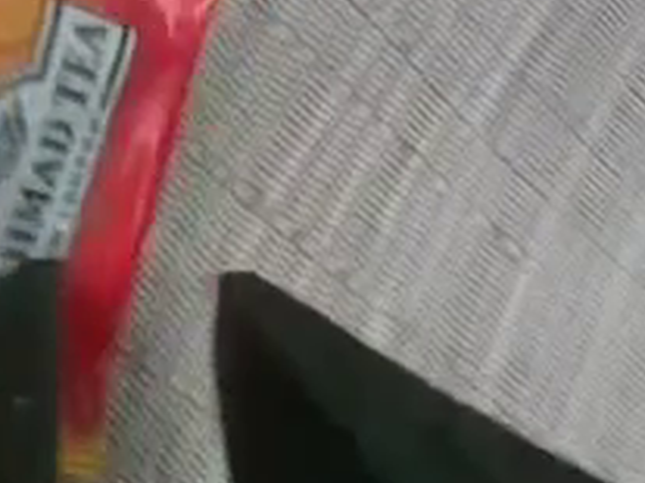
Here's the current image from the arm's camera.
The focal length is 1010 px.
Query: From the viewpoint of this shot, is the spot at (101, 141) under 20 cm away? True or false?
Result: true
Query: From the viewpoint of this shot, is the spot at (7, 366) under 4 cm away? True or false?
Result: false
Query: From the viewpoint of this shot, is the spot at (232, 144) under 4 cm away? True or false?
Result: false
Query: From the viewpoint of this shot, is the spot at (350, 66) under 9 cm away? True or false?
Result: false
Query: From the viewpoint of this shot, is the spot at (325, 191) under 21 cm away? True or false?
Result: true
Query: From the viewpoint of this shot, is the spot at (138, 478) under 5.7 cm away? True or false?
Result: false
